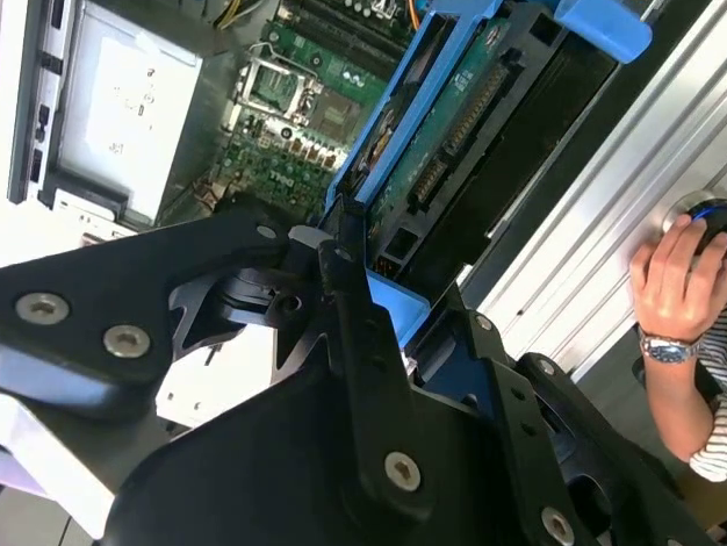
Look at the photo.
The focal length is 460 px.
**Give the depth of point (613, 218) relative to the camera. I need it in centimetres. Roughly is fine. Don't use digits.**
Fifty-two centimetres

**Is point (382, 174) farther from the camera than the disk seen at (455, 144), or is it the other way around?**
Point (382, 174)

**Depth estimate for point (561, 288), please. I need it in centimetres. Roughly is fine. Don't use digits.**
Fifty-six centimetres

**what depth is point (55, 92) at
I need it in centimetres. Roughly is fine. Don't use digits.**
Thirty centimetres

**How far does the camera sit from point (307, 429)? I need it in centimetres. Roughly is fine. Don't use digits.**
Seven centimetres

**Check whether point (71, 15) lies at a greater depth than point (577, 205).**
No

